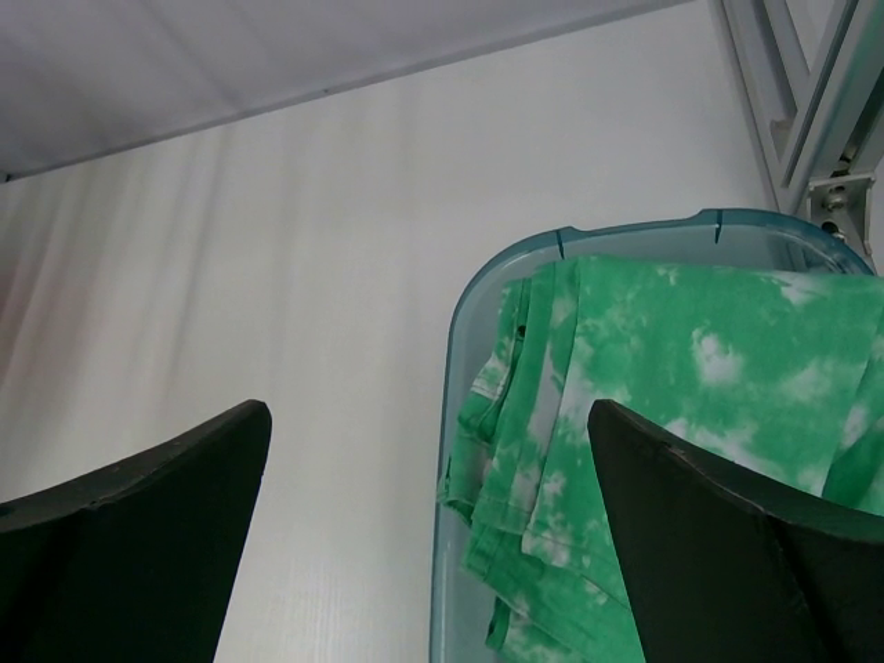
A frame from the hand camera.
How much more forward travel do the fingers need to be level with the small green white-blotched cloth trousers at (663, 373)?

Roughly 100 mm.

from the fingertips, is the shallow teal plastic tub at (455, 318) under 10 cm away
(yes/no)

No.

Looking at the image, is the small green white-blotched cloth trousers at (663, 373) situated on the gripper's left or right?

Right.

